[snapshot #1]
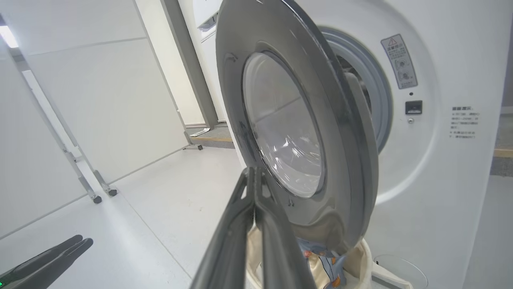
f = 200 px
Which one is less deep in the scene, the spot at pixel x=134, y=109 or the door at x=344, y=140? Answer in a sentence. Of the spot at pixel x=134, y=109 and the door at x=344, y=140, the camera is closer to the door at x=344, y=140.
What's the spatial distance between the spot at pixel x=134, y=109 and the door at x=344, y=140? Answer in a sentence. The Euclidean distance from the spot at pixel x=134, y=109 to the door at x=344, y=140 measures 83.4 in.
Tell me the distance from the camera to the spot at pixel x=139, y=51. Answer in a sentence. The spot at pixel x=139, y=51 is at a depth of 72.1 in.
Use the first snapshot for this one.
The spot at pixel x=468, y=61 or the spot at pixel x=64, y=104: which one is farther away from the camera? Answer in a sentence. When the spot at pixel x=468, y=61 and the spot at pixel x=64, y=104 are compared by camera distance, the farther is the spot at pixel x=64, y=104.
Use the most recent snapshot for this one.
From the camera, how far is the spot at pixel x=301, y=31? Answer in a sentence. The spot at pixel x=301, y=31 sits 7.3 in from the camera.
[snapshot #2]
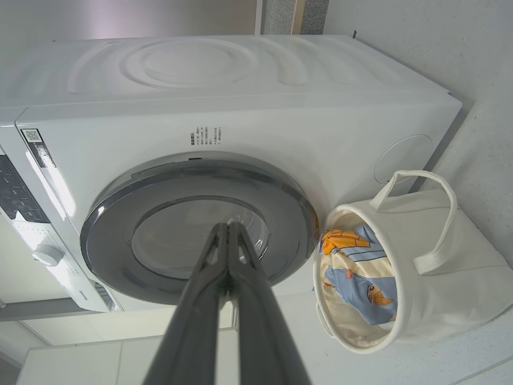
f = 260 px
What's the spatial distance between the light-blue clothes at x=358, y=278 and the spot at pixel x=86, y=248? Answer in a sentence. Measured point to point, the light-blue clothes at x=358, y=278 and the spot at pixel x=86, y=248 are 19.8 in apart.
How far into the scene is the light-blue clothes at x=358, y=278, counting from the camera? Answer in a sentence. The z-distance from the camera to the light-blue clothes at x=358, y=278 is 19.0 in.
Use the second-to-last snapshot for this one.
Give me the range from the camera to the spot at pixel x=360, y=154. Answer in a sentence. By my estimate, the spot at pixel x=360, y=154 is 7.3 in from the camera.
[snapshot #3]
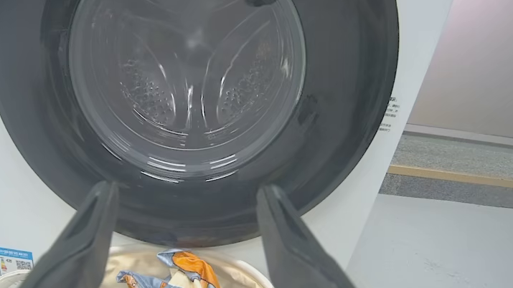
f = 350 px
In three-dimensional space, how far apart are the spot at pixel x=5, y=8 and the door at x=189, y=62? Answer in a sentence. In the real scene, the spot at pixel x=5, y=8 and the door at x=189, y=62 are separated by 8.8 in, point to point.
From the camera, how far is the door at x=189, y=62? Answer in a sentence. Relative to the camera, the door at x=189, y=62 sits at a depth of 18.1 in.
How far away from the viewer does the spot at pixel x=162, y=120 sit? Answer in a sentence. The depth of the spot at pixel x=162, y=120 is 19.3 in.
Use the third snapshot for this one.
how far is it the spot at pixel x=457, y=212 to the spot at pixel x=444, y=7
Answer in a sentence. Measured point to point, the spot at pixel x=457, y=212 and the spot at pixel x=444, y=7 are 41.3 in apart.
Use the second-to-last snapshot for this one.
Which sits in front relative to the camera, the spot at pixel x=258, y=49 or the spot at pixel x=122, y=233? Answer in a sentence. For the spot at pixel x=258, y=49 versus the spot at pixel x=122, y=233, closer to the camera is the spot at pixel x=122, y=233.
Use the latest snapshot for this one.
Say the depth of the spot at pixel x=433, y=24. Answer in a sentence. The camera is separated from the spot at pixel x=433, y=24 by 18.1 in.
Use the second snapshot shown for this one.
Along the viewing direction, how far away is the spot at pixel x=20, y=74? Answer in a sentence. The distance between the camera and the spot at pixel x=20, y=74 comes out to 18.5 in.
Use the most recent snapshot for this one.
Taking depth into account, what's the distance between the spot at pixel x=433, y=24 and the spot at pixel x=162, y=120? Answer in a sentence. The distance separating the spot at pixel x=433, y=24 and the spot at pixel x=162, y=120 is roughly 14.2 in.
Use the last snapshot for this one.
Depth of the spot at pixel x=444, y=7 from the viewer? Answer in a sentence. The spot at pixel x=444, y=7 appears at a camera distance of 17.8 in.
